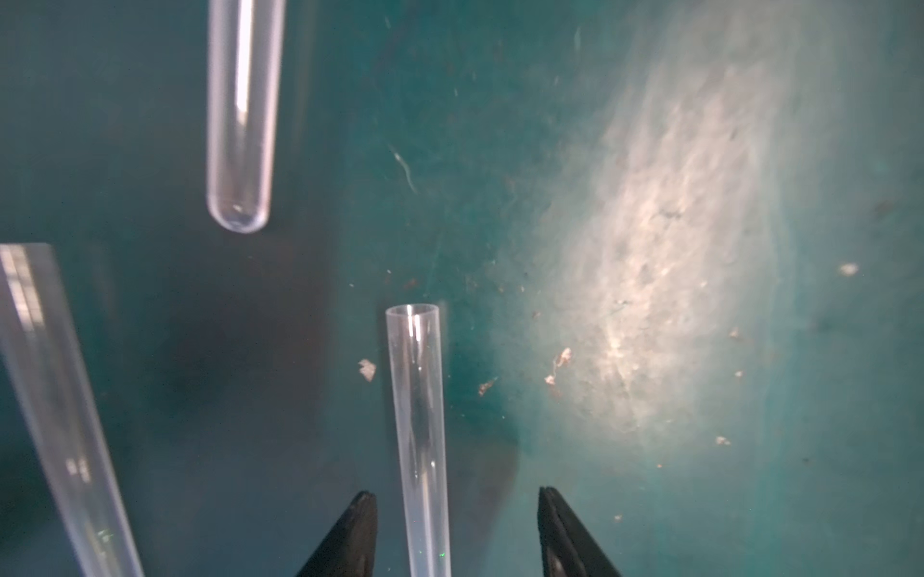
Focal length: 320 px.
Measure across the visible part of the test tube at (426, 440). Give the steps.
Actual size ≈ 1.6 cm
Edges: (398, 442), (444, 439)
Size in pixels = √((444 - 398)² + (442 - 439)²) = 46 px
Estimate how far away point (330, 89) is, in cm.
8.8
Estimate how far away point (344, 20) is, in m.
0.084
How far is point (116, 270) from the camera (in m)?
0.105
